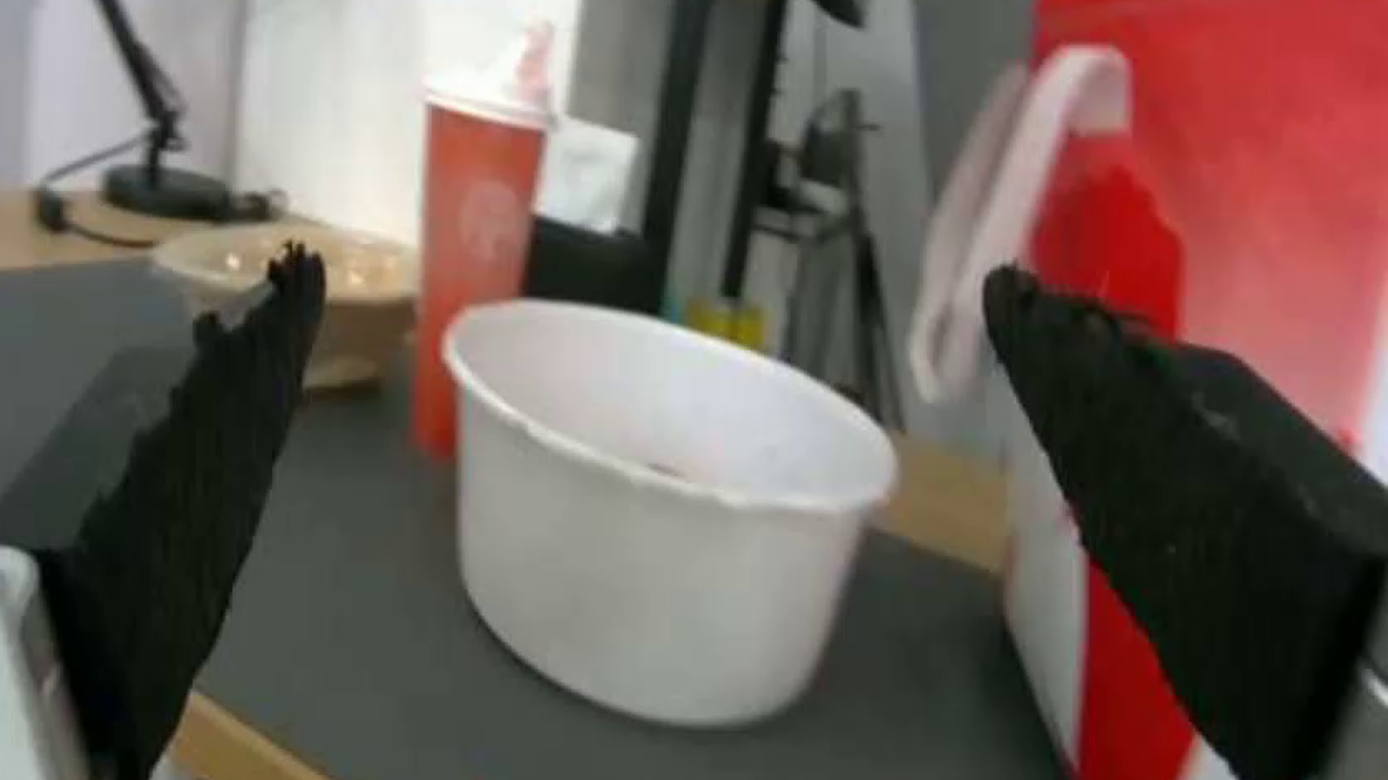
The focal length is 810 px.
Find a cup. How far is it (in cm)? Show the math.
Pixel: (483, 145)
Edge pixels: (422, 273), (522, 277)
Apparent size = sqrt((522 - 422)^2 + (277 - 273)^2) = 100 px
Physical size ≈ 6.3 cm
Depth = focal length * physical size / apparent size = 810 * 6.3 / 100 = 51.0 cm
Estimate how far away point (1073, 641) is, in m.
0.310
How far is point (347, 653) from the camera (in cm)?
35.0
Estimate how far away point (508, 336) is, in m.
0.468
